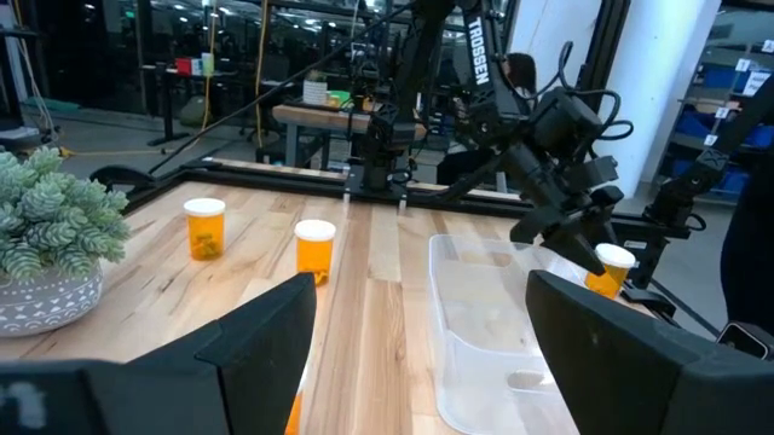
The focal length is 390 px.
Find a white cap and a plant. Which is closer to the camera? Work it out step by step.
White cap: pixel (613, 255), depth ≈ 48.7 cm
Plant: pixel (63, 227), depth ≈ 30.2 cm
Compare the depths: 30.2 < 48.7
Closer: plant
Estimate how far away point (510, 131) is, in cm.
53.3
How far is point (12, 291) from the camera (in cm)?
30.4
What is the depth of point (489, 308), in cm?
46.9
